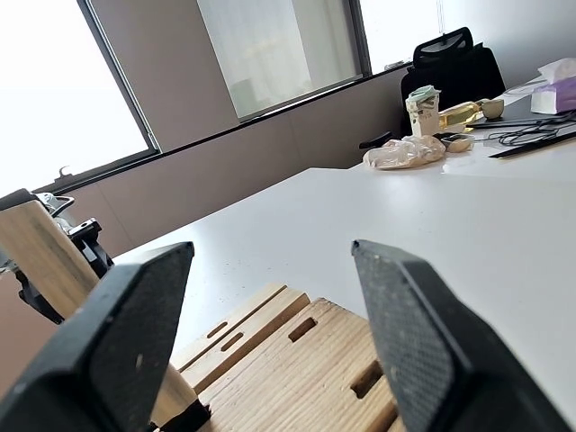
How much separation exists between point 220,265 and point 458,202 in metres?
0.43

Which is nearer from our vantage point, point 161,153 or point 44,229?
point 44,229

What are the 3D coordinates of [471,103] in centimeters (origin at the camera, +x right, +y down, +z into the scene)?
(57.9, -38.7, 83.0)

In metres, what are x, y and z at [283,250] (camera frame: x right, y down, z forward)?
(0.004, 0.036, 0.497)

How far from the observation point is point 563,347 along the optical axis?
203 mm

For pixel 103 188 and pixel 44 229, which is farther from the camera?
pixel 103 188

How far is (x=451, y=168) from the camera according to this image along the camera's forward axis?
57.9 cm

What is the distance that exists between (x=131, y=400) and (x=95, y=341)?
0.068ft

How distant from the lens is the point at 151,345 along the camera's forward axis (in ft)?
0.24

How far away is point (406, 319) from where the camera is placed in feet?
0.22

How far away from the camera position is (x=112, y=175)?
4.041 ft

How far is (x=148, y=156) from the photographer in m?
1.34

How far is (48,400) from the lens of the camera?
0.165ft

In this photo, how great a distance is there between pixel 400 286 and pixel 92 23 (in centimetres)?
164.0

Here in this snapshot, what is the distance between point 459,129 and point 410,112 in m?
0.14

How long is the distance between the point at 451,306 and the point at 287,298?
265 mm

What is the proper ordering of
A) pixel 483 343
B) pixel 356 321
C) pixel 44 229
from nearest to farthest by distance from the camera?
1. pixel 483 343
2. pixel 44 229
3. pixel 356 321

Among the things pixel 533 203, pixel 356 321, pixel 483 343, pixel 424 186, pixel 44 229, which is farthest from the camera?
pixel 424 186

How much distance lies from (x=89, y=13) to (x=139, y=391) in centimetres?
163.6

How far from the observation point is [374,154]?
746 millimetres

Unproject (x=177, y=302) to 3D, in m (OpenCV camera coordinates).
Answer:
(-0.034, 0.023, 0.090)

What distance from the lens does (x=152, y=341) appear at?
0.07 m

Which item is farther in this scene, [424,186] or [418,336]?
[424,186]
